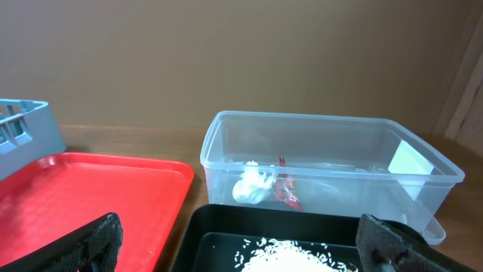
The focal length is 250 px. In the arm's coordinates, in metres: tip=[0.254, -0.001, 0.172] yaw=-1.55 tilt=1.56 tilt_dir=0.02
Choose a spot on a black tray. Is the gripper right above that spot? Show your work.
Black tray: pixel (223, 224)
Spot straight below the gripper: below the image
Error right in the image ≈ -0.015 m
Error up in the image ≈ 0.171 m
Image right, in the arm's axes = (cos(yaw), sin(yaw)) = (cos(-1.55), sin(-1.55)) = (0.021, -1.000)
Image up, in the arm's axes = (-sin(yaw), cos(yaw)) = (1.000, 0.021)
Move = error right * image right + error up * image up = -0.015 * (0.021, -1.000) + 0.171 * (1.000, 0.021) = (0.171, 0.019) m
New position = tip + move = (0.254, -0.001) + (0.171, 0.019) = (0.425, 0.018) m
Length of the move = sqrt(0.171^2 + 0.019^2) = 0.172 m
Lined up (within 0.02 m)? 0.172 >= 0.02, so no
